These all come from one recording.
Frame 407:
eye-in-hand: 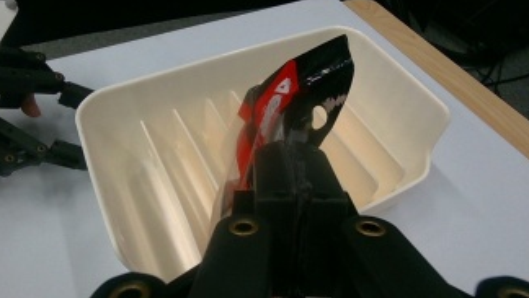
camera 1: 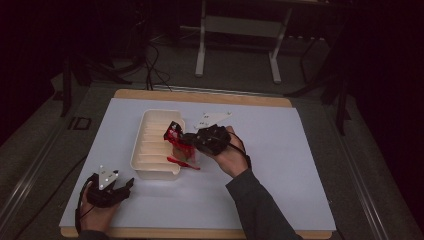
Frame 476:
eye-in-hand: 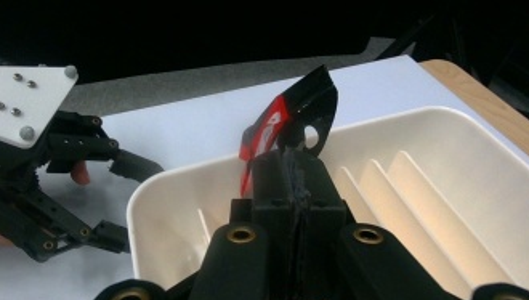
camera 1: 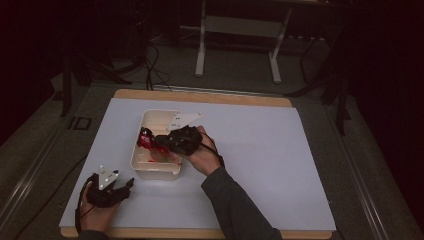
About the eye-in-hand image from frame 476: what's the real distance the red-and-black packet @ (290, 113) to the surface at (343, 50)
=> 1422 mm
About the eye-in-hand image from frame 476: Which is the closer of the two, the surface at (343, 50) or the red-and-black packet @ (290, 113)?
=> the red-and-black packet @ (290, 113)
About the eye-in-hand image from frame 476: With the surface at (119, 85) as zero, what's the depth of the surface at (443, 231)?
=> -959 mm
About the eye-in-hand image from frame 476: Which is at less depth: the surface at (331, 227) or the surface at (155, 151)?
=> the surface at (331, 227)
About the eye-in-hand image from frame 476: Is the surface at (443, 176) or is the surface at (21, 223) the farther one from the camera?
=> the surface at (443, 176)
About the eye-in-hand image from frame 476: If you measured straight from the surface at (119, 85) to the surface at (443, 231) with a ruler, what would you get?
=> 1177 mm
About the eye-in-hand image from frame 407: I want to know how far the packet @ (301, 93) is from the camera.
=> 127 mm
